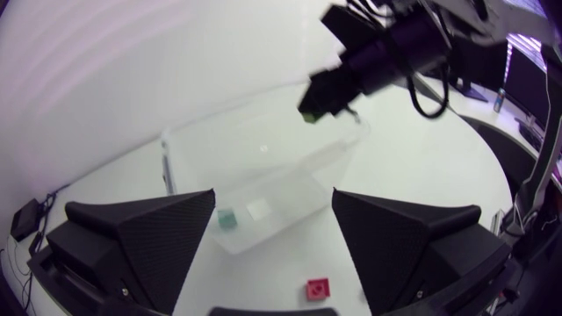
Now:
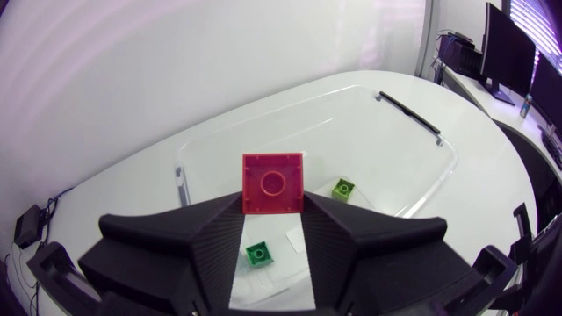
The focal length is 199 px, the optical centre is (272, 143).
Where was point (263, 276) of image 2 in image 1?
[228, 238]
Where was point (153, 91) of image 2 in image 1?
[144, 100]
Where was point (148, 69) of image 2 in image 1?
[141, 82]
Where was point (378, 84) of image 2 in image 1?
hidden
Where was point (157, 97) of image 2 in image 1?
[147, 105]
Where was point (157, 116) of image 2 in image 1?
[147, 121]
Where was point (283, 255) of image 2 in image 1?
[244, 223]
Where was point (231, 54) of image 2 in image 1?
[208, 70]
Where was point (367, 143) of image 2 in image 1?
[321, 138]
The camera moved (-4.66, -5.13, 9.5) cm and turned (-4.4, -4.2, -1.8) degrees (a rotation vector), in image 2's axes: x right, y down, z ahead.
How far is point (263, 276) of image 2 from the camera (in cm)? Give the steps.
Match in image 1: (228, 238)
Lens distortion: too large to triangulate
Depth by eye ≈ 24.5 cm
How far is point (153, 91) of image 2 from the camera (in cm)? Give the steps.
Match in image 1: (144, 100)
Lens distortion: too large to triangulate
Depth by eye ≈ 43.6 cm
